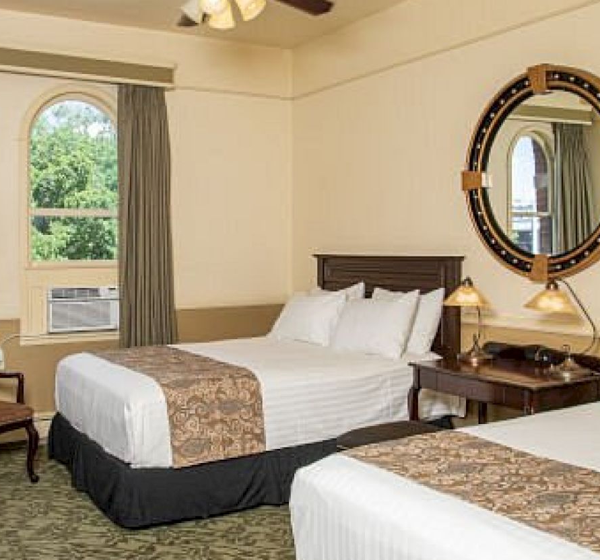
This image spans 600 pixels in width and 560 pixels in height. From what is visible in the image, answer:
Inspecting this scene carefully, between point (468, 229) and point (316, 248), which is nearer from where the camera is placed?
point (468, 229)

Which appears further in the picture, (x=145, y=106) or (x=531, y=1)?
(x=145, y=106)

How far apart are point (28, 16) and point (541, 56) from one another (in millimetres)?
3395

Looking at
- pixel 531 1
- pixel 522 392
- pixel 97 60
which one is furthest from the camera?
pixel 97 60

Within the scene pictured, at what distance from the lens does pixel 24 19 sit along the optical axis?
17.1 feet

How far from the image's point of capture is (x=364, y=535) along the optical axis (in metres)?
2.16

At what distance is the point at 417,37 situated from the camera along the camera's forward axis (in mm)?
4997

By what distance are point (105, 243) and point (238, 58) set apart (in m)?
1.82

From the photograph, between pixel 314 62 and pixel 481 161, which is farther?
pixel 314 62

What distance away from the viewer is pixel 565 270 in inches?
163

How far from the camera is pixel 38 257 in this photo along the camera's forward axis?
544cm

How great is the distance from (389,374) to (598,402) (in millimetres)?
1276

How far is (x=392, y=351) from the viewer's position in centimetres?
456

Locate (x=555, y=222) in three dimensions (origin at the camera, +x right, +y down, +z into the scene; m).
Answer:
(1.37, -0.31, 4.17)

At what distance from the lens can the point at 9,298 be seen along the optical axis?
530 centimetres

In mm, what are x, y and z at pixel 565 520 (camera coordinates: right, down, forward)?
(658, 596, 1942)

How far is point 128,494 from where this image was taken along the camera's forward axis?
3.70 m

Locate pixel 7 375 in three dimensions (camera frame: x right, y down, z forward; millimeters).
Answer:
(-1826, 597, 4775)

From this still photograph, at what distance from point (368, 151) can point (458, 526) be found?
390 centimetres

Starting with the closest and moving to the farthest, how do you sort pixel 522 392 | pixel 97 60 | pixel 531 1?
pixel 522 392
pixel 531 1
pixel 97 60

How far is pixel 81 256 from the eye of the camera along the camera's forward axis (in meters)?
5.62

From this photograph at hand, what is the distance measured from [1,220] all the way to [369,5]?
2898mm

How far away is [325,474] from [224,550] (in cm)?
139
